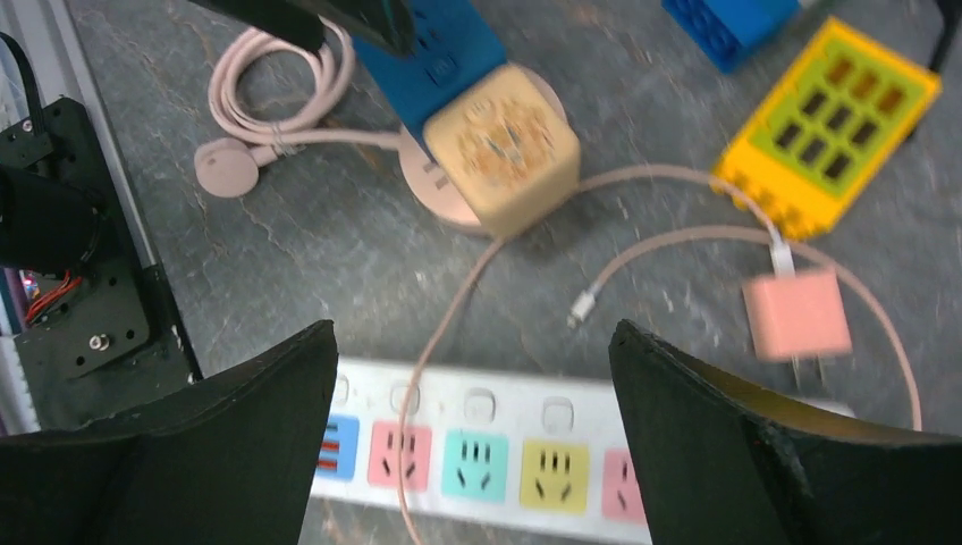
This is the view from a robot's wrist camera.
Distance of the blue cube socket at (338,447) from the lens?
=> approximately 0.273 metres
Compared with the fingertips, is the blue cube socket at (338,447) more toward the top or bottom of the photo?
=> bottom
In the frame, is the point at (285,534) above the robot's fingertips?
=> no
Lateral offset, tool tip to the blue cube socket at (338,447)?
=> left 0.076 metres
